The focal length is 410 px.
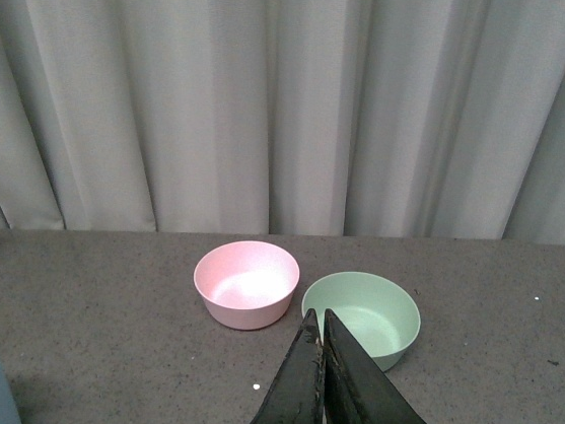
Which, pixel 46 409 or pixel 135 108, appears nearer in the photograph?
pixel 46 409

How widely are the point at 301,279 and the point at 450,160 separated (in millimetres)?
288

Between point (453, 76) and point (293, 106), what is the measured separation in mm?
209

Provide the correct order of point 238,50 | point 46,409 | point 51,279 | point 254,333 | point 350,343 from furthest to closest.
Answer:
point 51,279, point 238,50, point 254,333, point 46,409, point 350,343

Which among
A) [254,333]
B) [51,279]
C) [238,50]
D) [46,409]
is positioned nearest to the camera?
[46,409]

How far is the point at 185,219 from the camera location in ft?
2.013

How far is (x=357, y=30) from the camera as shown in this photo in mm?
474

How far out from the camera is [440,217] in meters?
0.646

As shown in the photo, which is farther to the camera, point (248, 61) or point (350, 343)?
point (248, 61)

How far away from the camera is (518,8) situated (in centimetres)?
47.8

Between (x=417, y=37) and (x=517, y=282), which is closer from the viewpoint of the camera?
(x=417, y=37)

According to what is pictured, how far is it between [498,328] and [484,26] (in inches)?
14.24

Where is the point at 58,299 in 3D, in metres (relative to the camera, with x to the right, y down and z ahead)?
(-0.274, 0.107, 0.482)

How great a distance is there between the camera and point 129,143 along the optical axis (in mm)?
538

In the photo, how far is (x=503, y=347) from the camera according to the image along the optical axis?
426 millimetres

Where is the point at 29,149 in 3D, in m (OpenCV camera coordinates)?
(-0.341, -0.084, 0.539)

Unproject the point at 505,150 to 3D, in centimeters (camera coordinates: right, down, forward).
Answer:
(30.1, -8.3, 55.0)

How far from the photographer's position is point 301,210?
61.1 cm

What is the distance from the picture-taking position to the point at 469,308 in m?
0.479

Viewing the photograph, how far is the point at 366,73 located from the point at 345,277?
268 mm

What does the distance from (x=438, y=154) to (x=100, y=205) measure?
1.621 ft

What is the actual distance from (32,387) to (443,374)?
1.312 ft

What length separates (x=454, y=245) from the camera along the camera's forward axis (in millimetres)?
601
